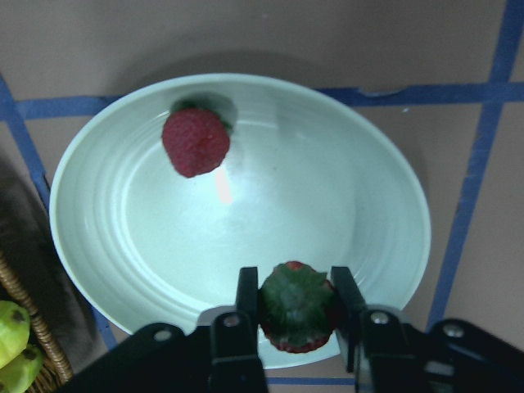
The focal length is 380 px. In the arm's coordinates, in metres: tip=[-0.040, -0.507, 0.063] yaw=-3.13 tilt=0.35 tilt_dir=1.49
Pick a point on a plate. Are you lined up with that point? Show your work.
Plate: pixel (312, 187)
Spot straight below the gripper: (295, 288)
Offset right in the picture ≈ 0.009 m
Offset up in the picture ≈ 0.014 m
Picture right, in the arm's axes = (cos(yaw), sin(yaw)) = (cos(-3.13), sin(-3.13)) = (-1.000, -0.012)
Picture up, in the arm's axes = (-sin(yaw), cos(yaw)) = (0.012, -1.000)
Move = offset right × picture right + offset up × picture up = 0.009 × (-1.000, -0.012) + 0.014 × (0.012, -1.000) = (-0.009, -0.014) m
New position = tip + move = (-0.040, -0.507) + (-0.009, -0.014) = (-0.049, -0.521) m
Distance to move = √((-0.009)² + (-0.014)²) = 0.017 m
Lined up (within 0.02 m)? 0.017 < 0.02, so yes
